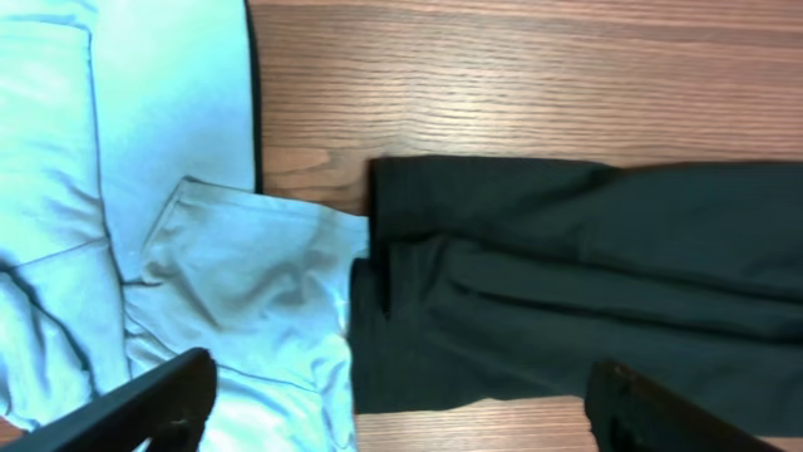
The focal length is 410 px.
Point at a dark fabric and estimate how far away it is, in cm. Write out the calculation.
Pixel: (553, 265)
Opposite edges: (575, 394), (580, 162)
Apparent size = sqrt((580 - 575)^2 + (394 - 162)^2) = 232 px
Physical size ≈ 18.2 cm
Distance = focal length * physical size / apparent size = 410 * 18.2 / 232 = 32.2 cm
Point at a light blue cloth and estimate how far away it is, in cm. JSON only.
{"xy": [134, 104], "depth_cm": 23.0}
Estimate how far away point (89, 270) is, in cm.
24.0
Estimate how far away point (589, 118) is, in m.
0.287
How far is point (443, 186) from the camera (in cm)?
28.1
